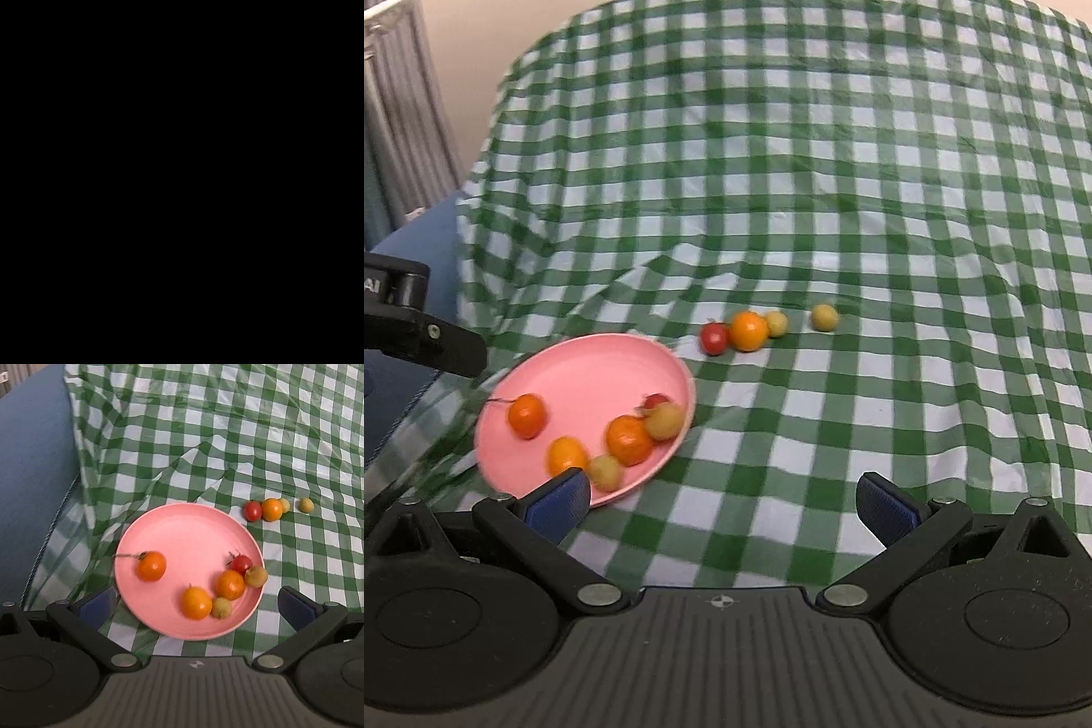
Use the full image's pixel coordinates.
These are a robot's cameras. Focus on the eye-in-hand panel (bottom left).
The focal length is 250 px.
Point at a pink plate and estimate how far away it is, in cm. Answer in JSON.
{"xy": [192, 527], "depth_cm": 37.0}
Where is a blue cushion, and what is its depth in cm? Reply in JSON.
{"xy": [4, 505], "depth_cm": 20.6}
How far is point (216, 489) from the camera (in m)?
0.432
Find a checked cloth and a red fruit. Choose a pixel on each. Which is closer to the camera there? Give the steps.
Checked cloth: at (339, 437), depth ≈ 49.9 cm
Red fruit: at (253, 511), depth ≈ 40.5 cm
Depths: 40.5 < 49.9
Answer: red fruit
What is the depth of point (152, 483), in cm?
39.4
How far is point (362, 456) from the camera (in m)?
0.500
